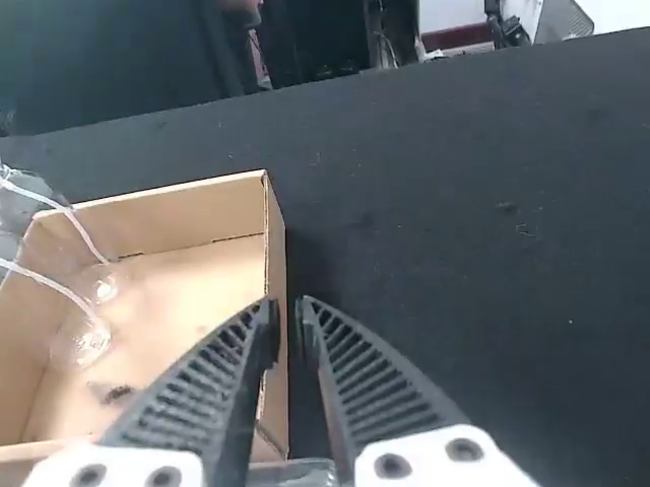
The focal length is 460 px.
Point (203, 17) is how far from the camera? around 677 millimetres
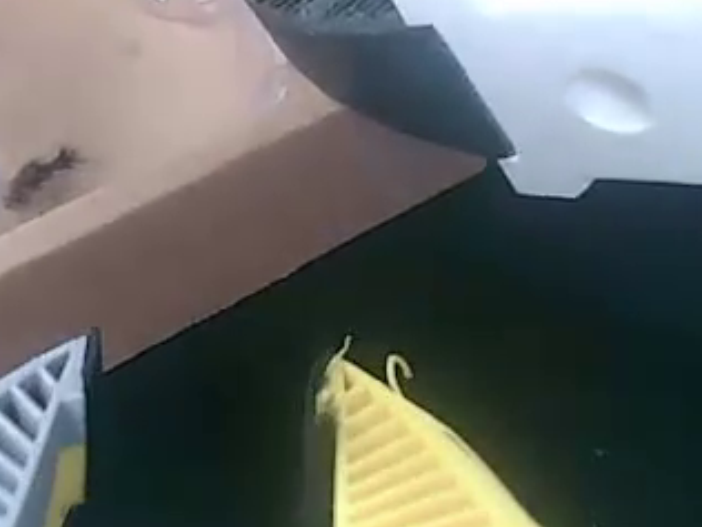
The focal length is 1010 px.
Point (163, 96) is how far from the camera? around 243 millimetres
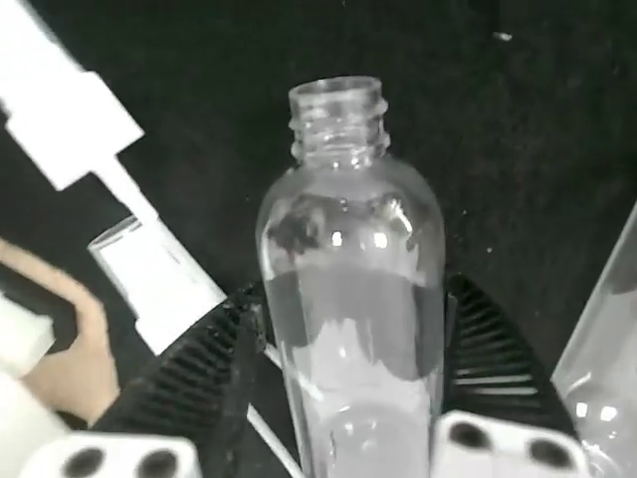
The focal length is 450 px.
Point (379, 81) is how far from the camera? around 107 millimetres
